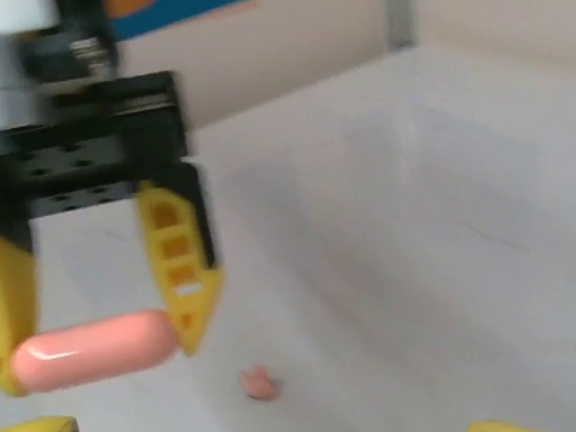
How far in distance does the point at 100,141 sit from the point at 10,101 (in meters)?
0.063

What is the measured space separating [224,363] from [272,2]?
608 millimetres

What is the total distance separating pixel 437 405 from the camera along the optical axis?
34.3 cm

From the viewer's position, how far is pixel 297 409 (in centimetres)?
35.7

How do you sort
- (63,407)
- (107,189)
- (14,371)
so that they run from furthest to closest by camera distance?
1. (63,407)
2. (107,189)
3. (14,371)

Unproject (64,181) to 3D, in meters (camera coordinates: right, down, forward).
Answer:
(-0.088, -0.014, 0.216)

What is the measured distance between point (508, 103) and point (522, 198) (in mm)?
210

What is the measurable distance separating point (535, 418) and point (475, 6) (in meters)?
0.654

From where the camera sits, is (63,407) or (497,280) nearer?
(63,407)

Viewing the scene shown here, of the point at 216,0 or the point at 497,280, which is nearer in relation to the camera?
the point at 497,280

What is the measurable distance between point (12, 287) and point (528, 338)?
321mm

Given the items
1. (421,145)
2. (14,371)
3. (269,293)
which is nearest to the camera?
(14,371)

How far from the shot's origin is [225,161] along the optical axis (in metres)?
0.685

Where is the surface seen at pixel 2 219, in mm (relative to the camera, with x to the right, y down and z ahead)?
(-106, 1, 202)

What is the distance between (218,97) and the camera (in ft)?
2.809

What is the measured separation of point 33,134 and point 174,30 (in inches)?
25.05

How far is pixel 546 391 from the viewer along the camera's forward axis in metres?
0.339

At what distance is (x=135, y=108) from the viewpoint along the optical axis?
0.200 metres

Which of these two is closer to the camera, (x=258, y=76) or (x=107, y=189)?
(x=107, y=189)

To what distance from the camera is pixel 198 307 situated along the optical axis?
200 mm

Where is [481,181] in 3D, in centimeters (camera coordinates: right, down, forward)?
(18.5, -3.3, 54.7)

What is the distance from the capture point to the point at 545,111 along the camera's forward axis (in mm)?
644

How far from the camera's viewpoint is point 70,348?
186 mm
